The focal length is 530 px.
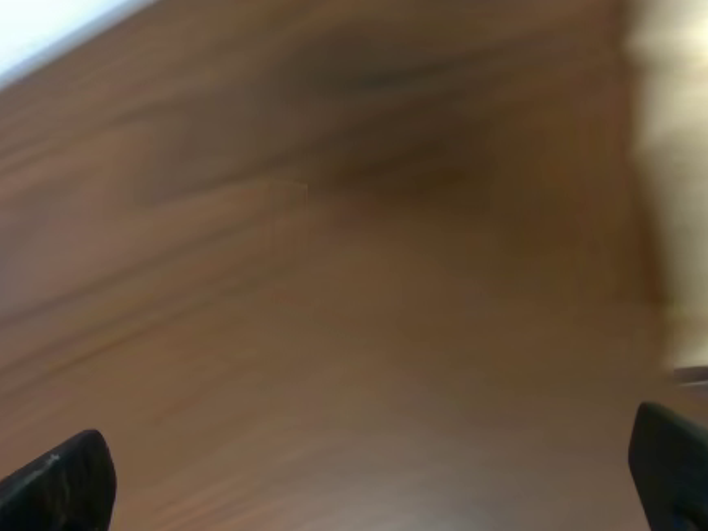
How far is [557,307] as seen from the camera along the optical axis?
0.216 meters

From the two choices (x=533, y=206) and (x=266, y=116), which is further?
(x=266, y=116)

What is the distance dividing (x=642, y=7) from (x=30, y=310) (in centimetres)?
31.4

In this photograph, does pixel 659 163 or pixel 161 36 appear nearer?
pixel 659 163

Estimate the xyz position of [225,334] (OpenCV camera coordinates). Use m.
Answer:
(-0.058, 0.031, 0.240)

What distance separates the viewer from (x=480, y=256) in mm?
224

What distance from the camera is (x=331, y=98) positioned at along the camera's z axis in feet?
0.801

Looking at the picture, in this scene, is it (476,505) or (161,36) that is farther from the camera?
(161,36)

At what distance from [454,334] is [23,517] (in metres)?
0.177

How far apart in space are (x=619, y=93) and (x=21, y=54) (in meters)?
0.292

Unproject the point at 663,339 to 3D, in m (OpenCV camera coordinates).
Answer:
(0.123, 0.029, 0.208)

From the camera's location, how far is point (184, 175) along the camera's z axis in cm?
25.3

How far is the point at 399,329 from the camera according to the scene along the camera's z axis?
0.226 meters

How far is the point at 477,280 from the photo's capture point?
223mm

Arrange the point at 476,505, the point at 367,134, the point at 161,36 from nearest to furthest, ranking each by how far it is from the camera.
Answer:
the point at 476,505, the point at 367,134, the point at 161,36

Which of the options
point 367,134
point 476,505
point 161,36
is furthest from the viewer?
point 161,36

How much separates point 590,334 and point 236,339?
151mm

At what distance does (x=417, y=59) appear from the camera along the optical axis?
0.784ft

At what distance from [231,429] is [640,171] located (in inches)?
8.12

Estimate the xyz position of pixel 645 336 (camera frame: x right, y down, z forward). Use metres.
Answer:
(0.116, 0.028, 0.209)

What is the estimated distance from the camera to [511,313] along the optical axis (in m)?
0.219

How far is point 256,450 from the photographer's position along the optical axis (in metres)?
0.231

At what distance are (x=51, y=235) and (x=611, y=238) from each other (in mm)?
260
